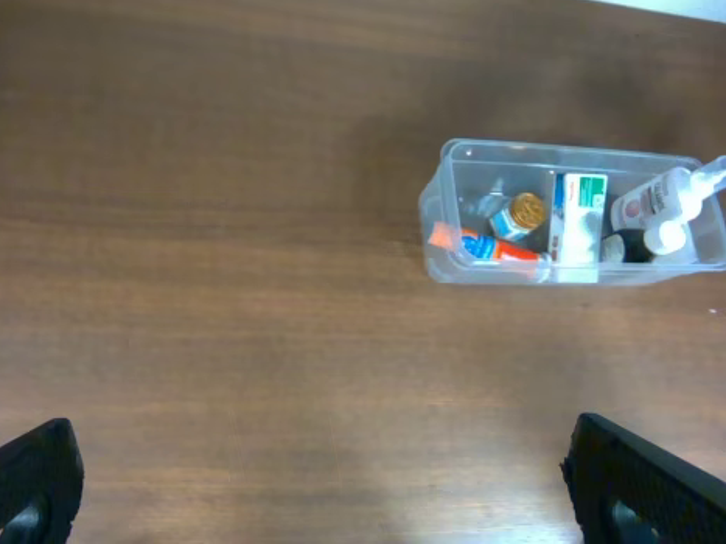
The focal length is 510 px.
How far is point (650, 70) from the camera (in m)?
0.738
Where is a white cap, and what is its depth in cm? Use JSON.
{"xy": [664, 238], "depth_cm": 50.1}
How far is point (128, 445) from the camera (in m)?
0.447
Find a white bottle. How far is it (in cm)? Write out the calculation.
Position in the image: (661, 201)
Endpoints: (664, 173), (688, 220)
Span in pixels = √((688 - 664)² + (220 - 173)²) = 53 px
Physical span ≈ 5.9 cm
Distance from the camera = focal length × physical span / span in pixels = 510 × 5.9 / 53 = 56.8 cm
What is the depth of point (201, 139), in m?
0.558
